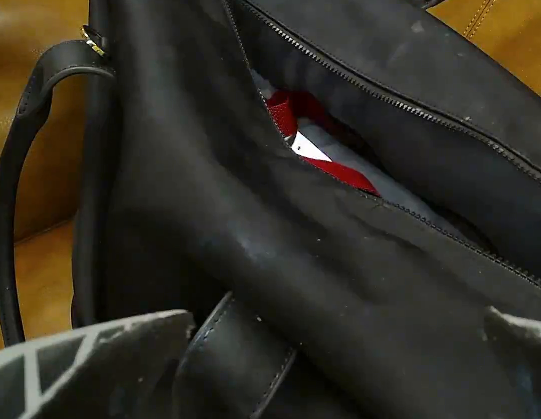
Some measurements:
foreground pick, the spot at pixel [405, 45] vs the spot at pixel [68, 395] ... the spot at pixel [68, 395]
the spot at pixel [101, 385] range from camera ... 3 inches
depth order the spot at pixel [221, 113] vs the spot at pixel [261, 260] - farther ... the spot at pixel [221, 113]
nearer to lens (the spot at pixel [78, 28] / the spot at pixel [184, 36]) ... the spot at pixel [184, 36]
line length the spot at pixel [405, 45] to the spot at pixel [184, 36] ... 6 inches
